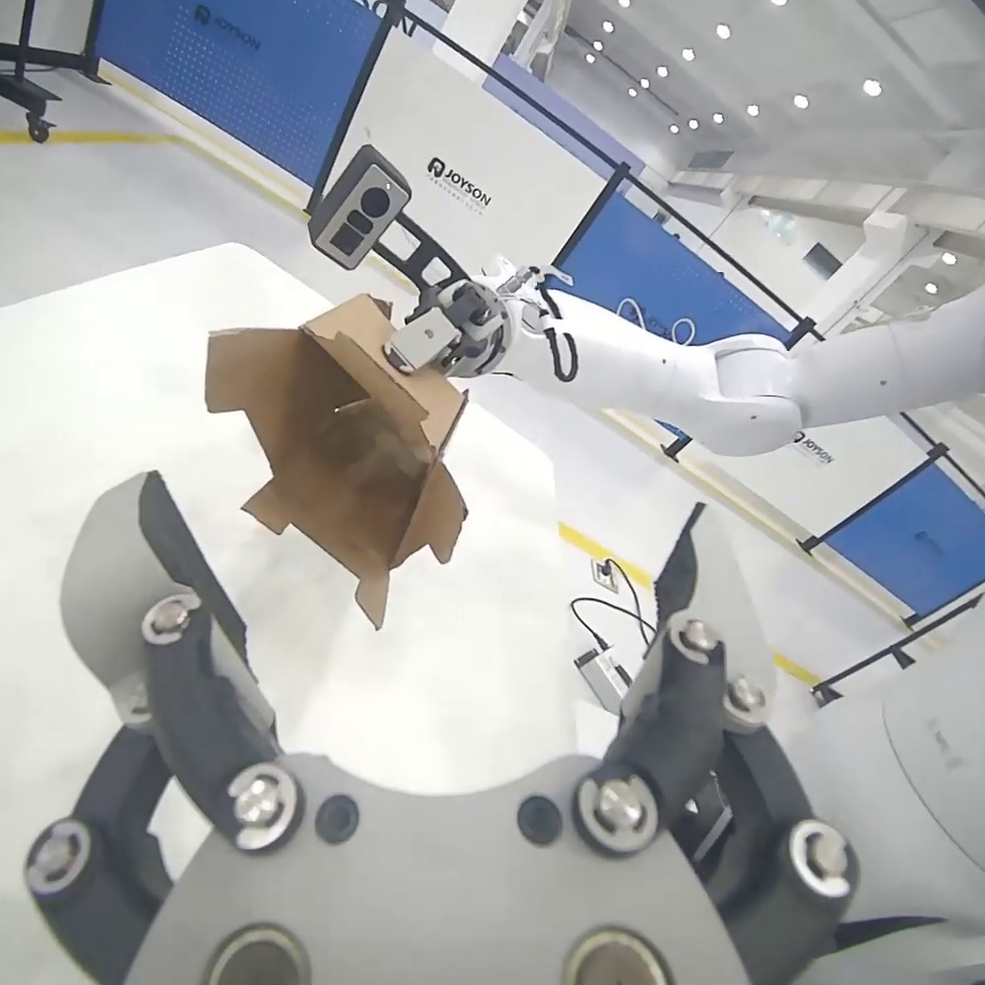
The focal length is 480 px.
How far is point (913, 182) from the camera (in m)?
4.22
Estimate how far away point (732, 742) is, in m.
0.07
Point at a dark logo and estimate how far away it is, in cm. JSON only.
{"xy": [458, 185], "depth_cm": 265.0}
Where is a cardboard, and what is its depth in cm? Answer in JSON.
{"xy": [352, 435], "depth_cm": 30.1}
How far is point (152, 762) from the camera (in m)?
0.07
